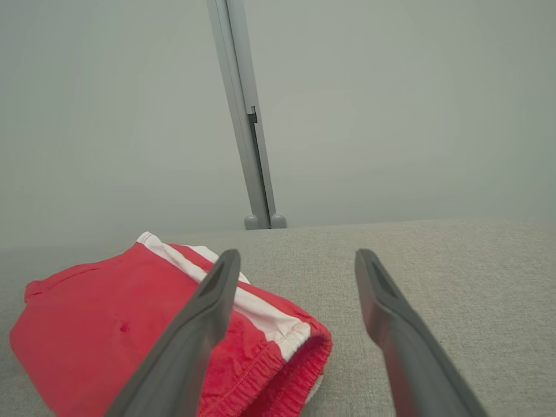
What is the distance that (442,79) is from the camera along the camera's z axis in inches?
22.37

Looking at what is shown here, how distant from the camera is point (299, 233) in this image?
0.399 metres

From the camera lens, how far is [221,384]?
15.5 cm

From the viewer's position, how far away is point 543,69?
530mm

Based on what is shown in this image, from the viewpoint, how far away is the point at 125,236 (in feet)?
2.789

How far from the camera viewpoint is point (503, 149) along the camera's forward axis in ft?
1.977

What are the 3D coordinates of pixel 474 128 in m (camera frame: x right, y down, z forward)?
(0.414, -0.170, 0.595)

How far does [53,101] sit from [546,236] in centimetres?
97.5

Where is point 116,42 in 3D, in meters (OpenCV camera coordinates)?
(-0.339, -0.346, 0.632)

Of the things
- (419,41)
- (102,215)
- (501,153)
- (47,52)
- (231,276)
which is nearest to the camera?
(231,276)

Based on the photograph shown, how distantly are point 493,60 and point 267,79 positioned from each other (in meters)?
0.442

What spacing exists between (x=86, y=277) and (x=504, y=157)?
79.3 centimetres

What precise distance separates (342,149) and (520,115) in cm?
36.8

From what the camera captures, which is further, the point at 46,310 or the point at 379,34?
the point at 379,34

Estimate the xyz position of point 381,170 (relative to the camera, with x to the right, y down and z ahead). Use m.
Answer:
(0.240, -0.087, 0.664)

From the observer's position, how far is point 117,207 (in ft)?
2.665

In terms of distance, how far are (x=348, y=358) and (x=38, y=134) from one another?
0.902 metres

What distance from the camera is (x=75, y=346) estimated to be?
22.5cm

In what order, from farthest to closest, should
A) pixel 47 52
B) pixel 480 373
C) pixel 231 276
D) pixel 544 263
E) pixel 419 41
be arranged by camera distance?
1. pixel 47 52
2. pixel 419 41
3. pixel 544 263
4. pixel 480 373
5. pixel 231 276

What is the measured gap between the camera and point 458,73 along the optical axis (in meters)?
0.559

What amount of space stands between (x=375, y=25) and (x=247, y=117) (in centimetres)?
31.1

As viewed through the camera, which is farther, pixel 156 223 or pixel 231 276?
pixel 156 223

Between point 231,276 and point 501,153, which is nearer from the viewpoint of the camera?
point 231,276
